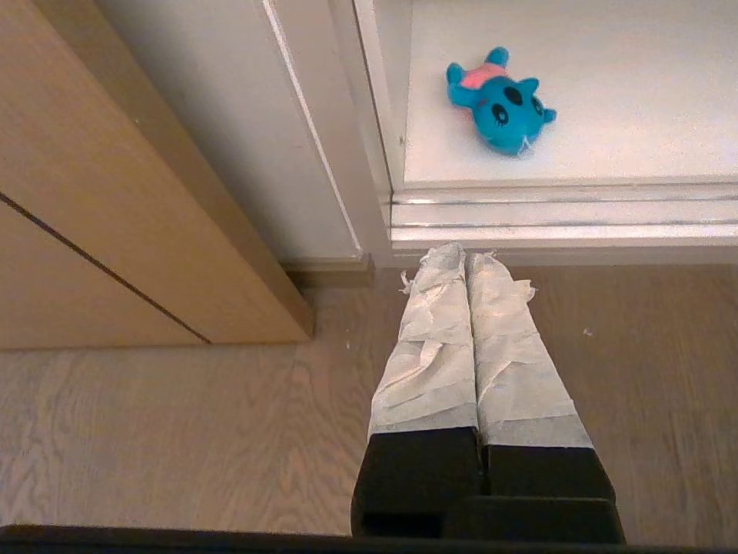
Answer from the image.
How far is it from the blue toy at x=498, y=101 over to the brown wooden panel at x=75, y=191? Use mm. Just the number. Answer: 511
What's the depth of the spot at x=336, y=166 in this frame? Use mm. Just the number. Answer: 553
What's the distance to the brown wooden panel at x=75, y=191 from the camera position? Use mm. Just the number. Answer: 412
What distance separates the blue toy at x=498, y=101 from the camera? Use mm. Just the number. Answer: 668
What depth does the camera see the spot at x=636, y=396 at? Use mm. Just the number. Answer: 624
Please report the distance between the lens and the spot at x=191, y=67. Use mm. Just the number. Answer: 432
